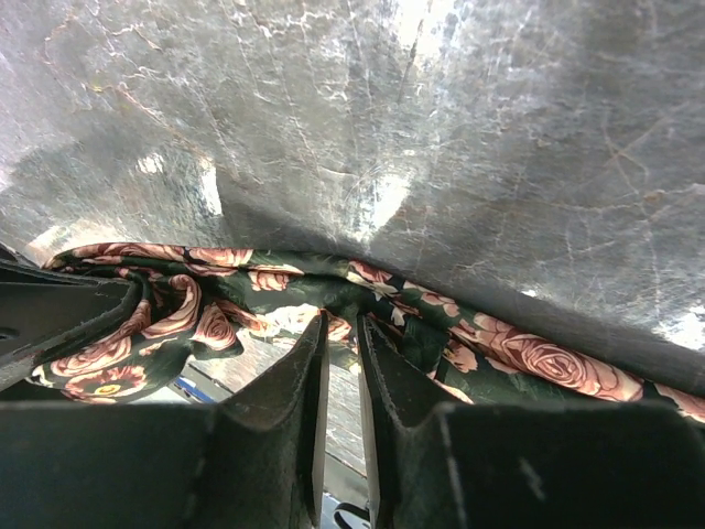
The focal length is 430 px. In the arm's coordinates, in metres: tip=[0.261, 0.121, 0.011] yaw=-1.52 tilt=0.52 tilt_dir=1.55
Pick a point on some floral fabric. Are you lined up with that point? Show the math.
Floral fabric: pixel (206, 297)
Spot straight below the gripper: (344, 325)
Gap right in the picture ≈ -0.050 m
Gap up in the picture ≈ 0.000 m
Picture right, in the arm's axes = (cos(yaw), sin(yaw)) = (cos(-1.52), sin(-1.52)) = (0.051, -0.999)
Picture up, in the arm's axes = (-sin(yaw), cos(yaw)) = (0.999, 0.051)
Move = gap right × picture right + gap up × picture up = -0.050 × (0.051, -0.999) + 0.000 × (0.999, 0.051) = (-0.003, 0.050) m
Goal = tip + move = (0.261, 0.121) + (-0.003, 0.050) = (0.258, 0.171) m
Distance to move = √((-0.003)² + 0.050²) = 0.050 m
Lined up (within 0.02 m)? 0.050 ≥ 0.02, so no
